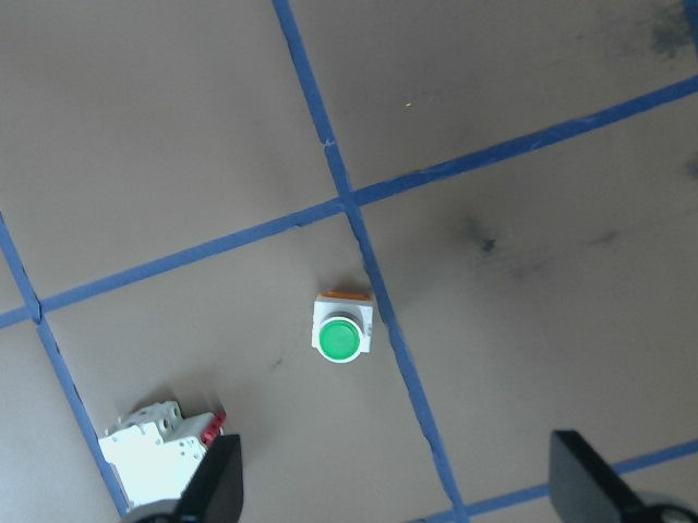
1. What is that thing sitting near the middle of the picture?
It is a small white block with a round green button on it.
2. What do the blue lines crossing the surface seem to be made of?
Adhesive tape
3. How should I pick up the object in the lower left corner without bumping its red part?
Grip its white body gently
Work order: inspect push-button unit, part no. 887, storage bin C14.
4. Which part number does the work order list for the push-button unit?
The work order lists part number 887.
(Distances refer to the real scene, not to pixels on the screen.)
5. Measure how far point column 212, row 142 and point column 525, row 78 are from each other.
roughly 17.9cm
